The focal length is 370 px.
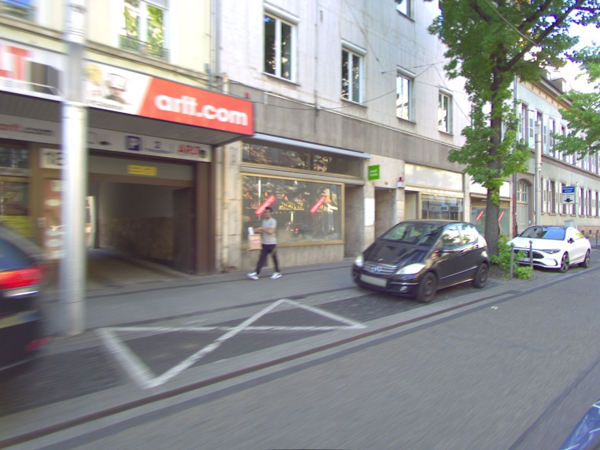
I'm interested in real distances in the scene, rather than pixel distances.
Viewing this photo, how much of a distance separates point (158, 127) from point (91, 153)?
1.58 m

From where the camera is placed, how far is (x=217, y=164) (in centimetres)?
974

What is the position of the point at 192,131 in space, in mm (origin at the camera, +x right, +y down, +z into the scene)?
(-2387, -2005, 8318)

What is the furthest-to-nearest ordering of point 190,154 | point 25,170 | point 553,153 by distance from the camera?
1. point 553,153
2. point 190,154
3. point 25,170

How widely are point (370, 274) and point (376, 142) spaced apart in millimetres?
7539

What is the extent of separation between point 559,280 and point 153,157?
35.5ft

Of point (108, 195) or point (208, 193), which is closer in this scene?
point (208, 193)

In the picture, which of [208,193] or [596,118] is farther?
[596,118]

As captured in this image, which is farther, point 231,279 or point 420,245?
point 231,279

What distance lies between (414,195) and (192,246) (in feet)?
34.1

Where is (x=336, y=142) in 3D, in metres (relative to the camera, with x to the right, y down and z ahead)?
(1.26, -2.71, 12.63)

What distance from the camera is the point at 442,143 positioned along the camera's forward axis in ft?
56.0

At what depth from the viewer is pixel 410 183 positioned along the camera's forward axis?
15.5 meters

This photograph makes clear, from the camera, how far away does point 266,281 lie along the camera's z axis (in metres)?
8.77

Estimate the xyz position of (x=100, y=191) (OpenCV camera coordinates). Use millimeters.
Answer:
(-9538, -1539, 17957)

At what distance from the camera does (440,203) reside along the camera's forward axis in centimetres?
1997

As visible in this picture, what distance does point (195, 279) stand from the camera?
8.86 meters

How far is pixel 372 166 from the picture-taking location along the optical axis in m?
13.6

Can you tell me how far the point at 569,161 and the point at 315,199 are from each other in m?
28.0

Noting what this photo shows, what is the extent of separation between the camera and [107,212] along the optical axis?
16.9 m

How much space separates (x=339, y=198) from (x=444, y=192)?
6.99 m

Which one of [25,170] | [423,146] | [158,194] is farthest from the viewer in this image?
[423,146]

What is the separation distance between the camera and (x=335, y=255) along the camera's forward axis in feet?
41.6
